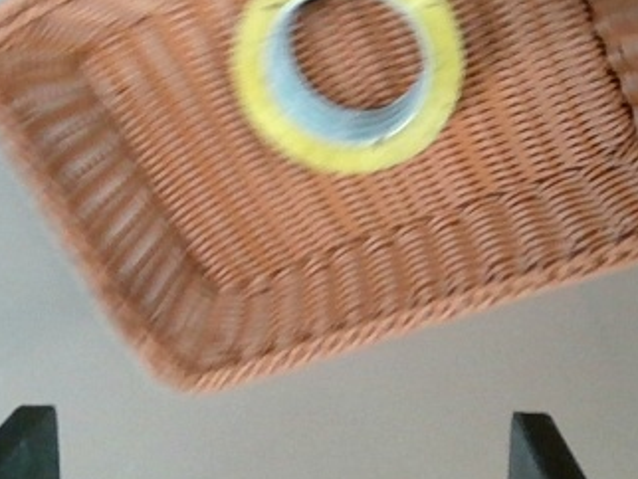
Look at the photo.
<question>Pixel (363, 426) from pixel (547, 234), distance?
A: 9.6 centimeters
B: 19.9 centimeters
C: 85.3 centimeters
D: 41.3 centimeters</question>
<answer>B</answer>
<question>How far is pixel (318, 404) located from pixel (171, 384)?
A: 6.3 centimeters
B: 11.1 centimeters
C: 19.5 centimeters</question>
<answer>B</answer>
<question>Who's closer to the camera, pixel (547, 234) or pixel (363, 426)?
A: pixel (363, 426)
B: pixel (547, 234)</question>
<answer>B</answer>
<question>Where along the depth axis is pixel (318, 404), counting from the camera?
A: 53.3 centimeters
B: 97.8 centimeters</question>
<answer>A</answer>
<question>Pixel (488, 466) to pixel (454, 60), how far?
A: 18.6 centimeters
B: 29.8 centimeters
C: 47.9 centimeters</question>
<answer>B</answer>
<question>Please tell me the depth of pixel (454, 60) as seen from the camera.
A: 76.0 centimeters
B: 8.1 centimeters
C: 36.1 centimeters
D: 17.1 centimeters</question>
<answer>C</answer>
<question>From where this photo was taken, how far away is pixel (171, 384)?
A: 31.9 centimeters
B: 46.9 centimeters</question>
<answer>B</answer>
